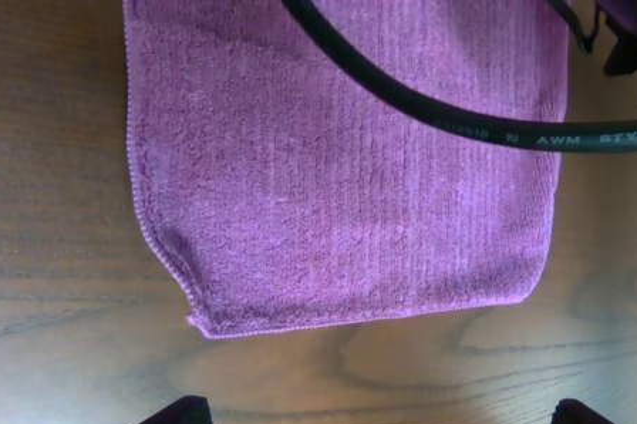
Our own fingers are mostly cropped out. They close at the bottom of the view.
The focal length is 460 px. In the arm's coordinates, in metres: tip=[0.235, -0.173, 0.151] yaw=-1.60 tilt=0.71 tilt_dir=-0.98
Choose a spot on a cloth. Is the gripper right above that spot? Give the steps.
Cloth: at (333, 215)
Going straight down, the gripper lands at: (187, 306)
Gap right in the image ≈ 0.082 m
Gap up in the image ≈ 0.046 m
Image right, in the arm's axes = (cos(yaw), sin(yaw)) = (cos(-1.60), sin(-1.60)) = (-0.029, -1.000)
Image up, in the arm's axes = (-sin(yaw), cos(yaw)) = (1.000, -0.029)
Move = gap right · image right + gap up · image up = 0.082 · (-0.029, -1.000) + 0.046 · (1.000, -0.029) = (0.044, -0.083) m
Target = tip + move = (0.235, -0.173) + (0.044, -0.083) = (0.279, -0.256) m
Length of the move = √(0.044² + (-0.083)²) = 0.094 m
Lined up (within 0.02 m)? 0.094 ≥ 0.02, so no
